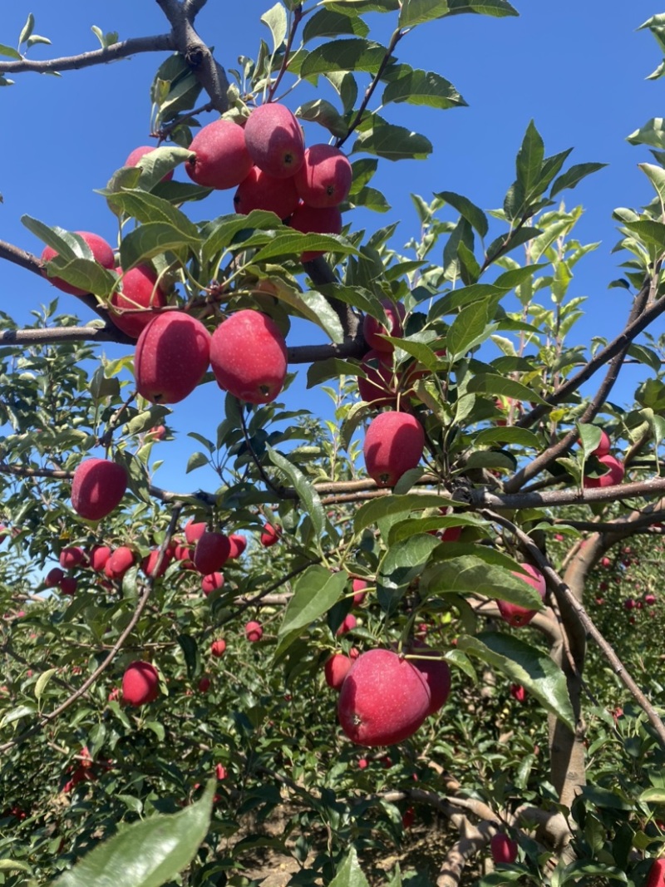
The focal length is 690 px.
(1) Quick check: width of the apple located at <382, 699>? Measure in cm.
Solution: 5.3
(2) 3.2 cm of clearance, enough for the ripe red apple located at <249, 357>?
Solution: No.
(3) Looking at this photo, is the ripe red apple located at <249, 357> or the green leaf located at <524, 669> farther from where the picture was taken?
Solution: ripe red apple
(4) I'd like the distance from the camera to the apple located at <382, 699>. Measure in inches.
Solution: 15.9
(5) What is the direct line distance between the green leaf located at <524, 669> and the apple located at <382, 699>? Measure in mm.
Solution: 89
